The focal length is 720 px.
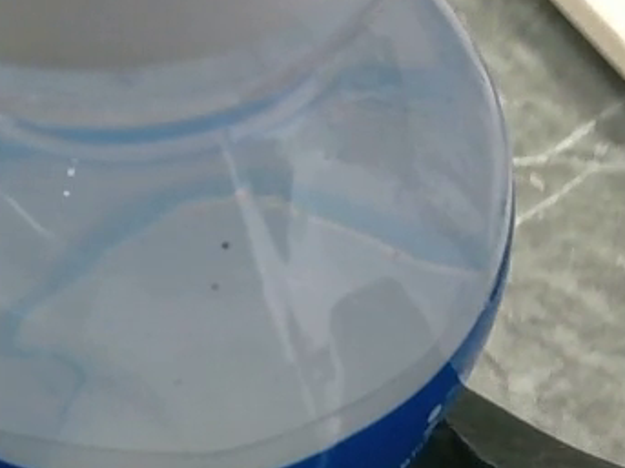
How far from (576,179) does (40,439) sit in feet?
1.215

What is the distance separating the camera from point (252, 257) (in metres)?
0.057

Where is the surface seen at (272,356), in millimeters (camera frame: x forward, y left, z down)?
(57, 3, 10)

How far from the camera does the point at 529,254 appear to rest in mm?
373

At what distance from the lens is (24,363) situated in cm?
5.8

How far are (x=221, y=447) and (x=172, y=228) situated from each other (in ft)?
0.059

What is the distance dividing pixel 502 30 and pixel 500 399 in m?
0.206

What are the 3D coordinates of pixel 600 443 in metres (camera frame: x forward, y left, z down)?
(0.345, -0.134, 0.098)

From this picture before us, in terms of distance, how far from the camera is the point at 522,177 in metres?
0.387

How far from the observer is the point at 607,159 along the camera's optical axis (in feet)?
1.288

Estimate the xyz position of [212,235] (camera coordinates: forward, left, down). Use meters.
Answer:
(0.056, 0.008, 0.000)

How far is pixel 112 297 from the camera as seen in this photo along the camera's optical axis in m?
0.057

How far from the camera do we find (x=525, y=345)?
35.8 cm

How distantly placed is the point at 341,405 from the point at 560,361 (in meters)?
0.322

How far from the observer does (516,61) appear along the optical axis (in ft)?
1.346

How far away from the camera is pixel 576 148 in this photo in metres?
0.394
